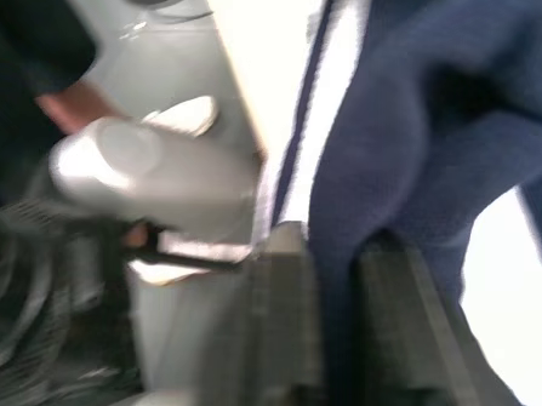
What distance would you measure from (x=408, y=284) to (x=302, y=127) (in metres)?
0.05

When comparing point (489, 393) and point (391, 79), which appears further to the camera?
point (391, 79)

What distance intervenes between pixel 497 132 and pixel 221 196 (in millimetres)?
397

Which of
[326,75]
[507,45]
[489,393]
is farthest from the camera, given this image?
[326,75]

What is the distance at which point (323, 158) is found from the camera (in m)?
0.08

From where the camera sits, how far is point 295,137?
0.10 meters

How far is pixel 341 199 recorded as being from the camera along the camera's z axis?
7.8cm

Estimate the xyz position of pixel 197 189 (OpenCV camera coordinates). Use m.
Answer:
(-0.069, -0.013, 0.450)

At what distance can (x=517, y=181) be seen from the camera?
0.282ft

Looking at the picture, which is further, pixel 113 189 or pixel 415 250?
pixel 113 189

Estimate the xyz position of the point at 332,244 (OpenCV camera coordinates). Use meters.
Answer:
(0.010, 0.007, 0.077)

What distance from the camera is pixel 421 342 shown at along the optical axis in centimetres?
6.1

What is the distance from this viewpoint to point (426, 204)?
0.09 m

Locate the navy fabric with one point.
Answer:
(437, 146)

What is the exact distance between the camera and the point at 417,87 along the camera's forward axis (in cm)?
8.1

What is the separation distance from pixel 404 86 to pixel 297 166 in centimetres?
2.8

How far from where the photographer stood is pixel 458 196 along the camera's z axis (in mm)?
86

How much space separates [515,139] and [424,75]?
21mm
